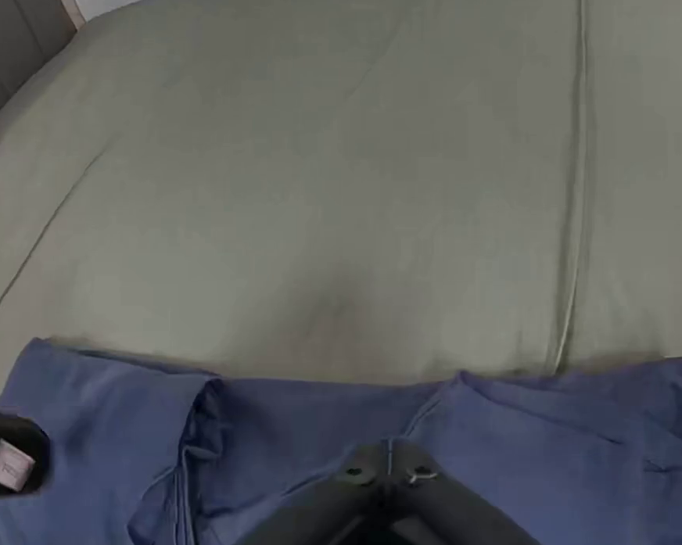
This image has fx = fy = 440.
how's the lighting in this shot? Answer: a bit dim and flat
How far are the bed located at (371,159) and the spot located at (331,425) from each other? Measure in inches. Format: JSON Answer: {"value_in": 8.2}
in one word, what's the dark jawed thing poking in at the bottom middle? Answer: gripper
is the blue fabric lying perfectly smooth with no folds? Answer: no, it has visible folds and creases.
